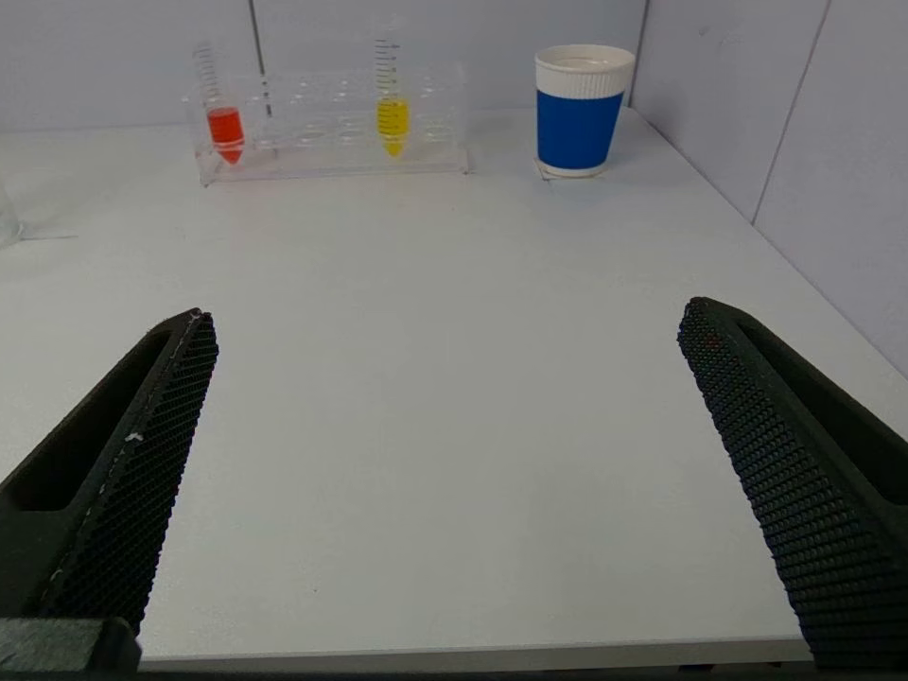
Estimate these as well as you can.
> Am I right that the cup at (x=583, y=72) is wider than 30 millimeters? Answer yes or no.
yes
> Determine the length of the cup at (x=583, y=72).
I make the cup at (x=583, y=72) about 109 millimeters.
